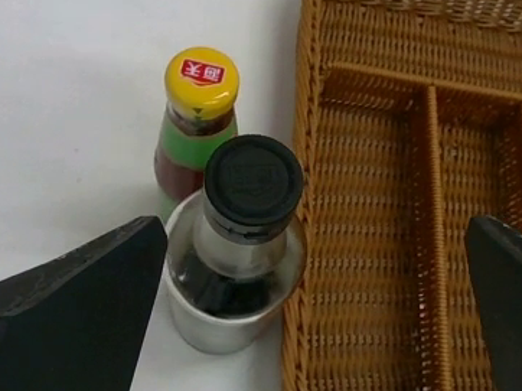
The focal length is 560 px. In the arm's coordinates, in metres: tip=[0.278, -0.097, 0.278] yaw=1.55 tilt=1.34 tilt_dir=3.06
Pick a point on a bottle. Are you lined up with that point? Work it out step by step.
Bottle: at (234, 260)
Going straight down, the gripper lands at: (261, 309)
Offset right in the image ≈ -0.016 m
Offset up in the image ≈ 0.008 m
Image right, in the arm's axes = (cos(yaw), sin(yaw)) = (cos(1.55), sin(1.55)) = (0.021, 1.000)
Image up, in the arm's axes = (-sin(yaw), cos(yaw)) = (-1.000, 0.021)
Move = offset right × image right + offset up × image up = -0.016 × (0.021, 1.000) + 0.008 × (-1.000, 0.021) = (-0.008, -0.016) m
Target = tip + move = (0.278, -0.097) + (-0.008, -0.016) = (0.270, -0.113) m
Length of the move = √((-0.008)² + (-0.016)²) = 0.018 m
Lined up (within 0.02 m)? 0.018 < 0.02, so yes
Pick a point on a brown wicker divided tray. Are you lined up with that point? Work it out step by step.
Brown wicker divided tray: at (465, 91)
Going straight down, the gripper lands at: (261, 309)
Offset right in the image ≈ 0.165 m
Offset up in the image ≈ 0.200 m
Image right, in the arm's axes = (cos(yaw), sin(yaw)) = (cos(1.55), sin(1.55)) = (0.021, 1.000)
Image up, in the arm's axes = (-sin(yaw), cos(yaw)) = (-1.000, 0.021)
Move = offset right × image right + offset up × image up = 0.165 × (0.021, 1.000) + 0.200 × (-1.000, 0.021) = (-0.197, 0.169) m
Target = tip + move = (0.278, -0.097) + (-0.197, 0.169) = (0.081, 0.072) m
Length of the move = √((-0.197)² + 0.169²) = 0.260 m
Lined up (within 0.02 m)? 0.260 ≥ 0.02, so no
